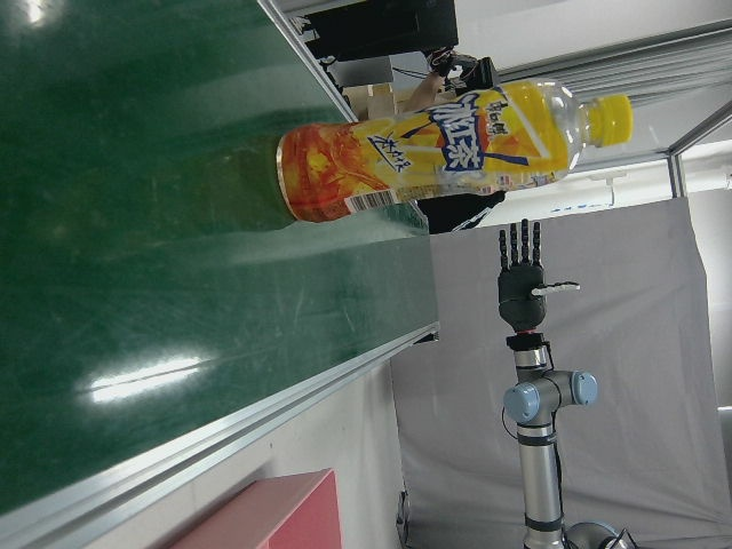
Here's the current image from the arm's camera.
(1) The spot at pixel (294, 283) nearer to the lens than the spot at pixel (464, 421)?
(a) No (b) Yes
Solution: (b) Yes
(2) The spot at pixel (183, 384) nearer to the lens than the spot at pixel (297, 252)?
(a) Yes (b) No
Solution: (a) Yes
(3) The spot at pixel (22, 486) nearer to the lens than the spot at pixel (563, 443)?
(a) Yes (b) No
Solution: (a) Yes
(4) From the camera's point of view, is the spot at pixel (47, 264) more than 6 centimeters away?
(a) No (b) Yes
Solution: (b) Yes
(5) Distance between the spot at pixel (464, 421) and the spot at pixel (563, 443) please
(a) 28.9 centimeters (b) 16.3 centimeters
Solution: (a) 28.9 centimeters
